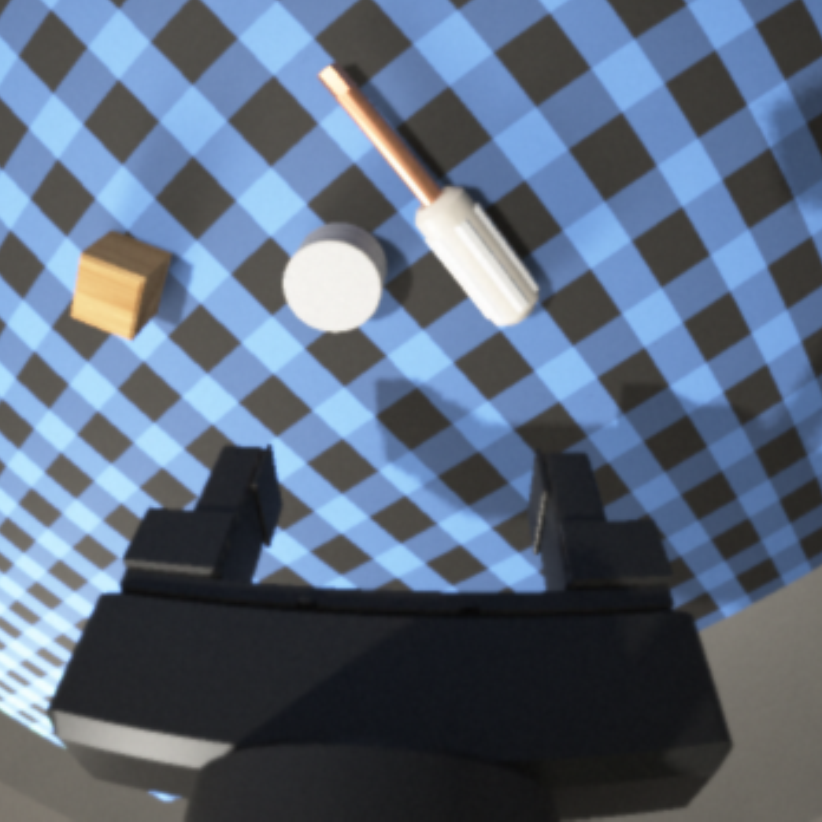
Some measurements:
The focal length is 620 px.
- Give me the fingertip distance to the screwdriver. (Unit: m) Use a full sentence.
- Measured at the fingertips, my distance to the screwdriver is 0.084 m.
- remaining end effector advance to the block, in m? Use a full sentence.
- The along-axis distance from the fingertips to the block works out to 0.051 m.
- Should the TCP slide left or right to align with the cylinder? Use a full sentence.
- The side of the gripper that the cylinder is on is the left.
- my fingertips and point (667, 36), less than 0.073 m apart? (Y/N)
- N
